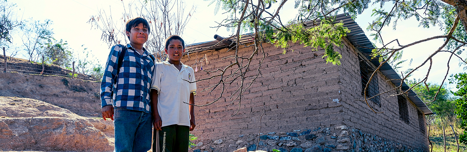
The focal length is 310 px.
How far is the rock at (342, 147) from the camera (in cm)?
516.0
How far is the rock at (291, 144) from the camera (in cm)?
550.4
